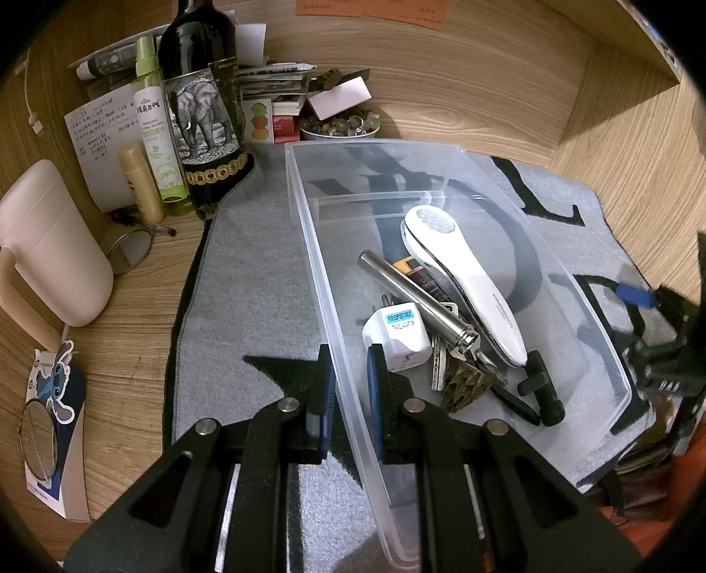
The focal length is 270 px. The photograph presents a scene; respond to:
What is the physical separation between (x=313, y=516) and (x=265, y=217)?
24.2cm

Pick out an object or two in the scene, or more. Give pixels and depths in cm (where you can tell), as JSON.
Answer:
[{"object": "grey mat", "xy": [247, 282], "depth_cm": 20.0}, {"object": "clear bin", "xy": [446, 148]}]

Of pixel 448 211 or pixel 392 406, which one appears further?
pixel 448 211

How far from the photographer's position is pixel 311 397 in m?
0.08

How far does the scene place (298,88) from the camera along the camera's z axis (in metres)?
0.23

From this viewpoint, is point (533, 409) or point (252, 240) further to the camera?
point (252, 240)

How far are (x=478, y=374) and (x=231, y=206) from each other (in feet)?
0.80

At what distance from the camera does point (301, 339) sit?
176 millimetres

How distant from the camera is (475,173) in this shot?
20.9cm

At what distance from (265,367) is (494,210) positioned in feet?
0.69

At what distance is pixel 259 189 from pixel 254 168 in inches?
0.95

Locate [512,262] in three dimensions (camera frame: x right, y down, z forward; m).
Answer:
(0.162, -0.023, 0.241)

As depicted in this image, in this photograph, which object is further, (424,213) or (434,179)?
(434,179)

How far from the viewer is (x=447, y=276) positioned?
0.625 feet

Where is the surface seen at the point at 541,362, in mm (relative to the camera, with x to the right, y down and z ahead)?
(138, 57, 157)

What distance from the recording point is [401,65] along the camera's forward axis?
0.30 m

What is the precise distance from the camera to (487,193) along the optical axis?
0.661 ft

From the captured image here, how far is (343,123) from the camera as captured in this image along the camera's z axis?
0.956ft
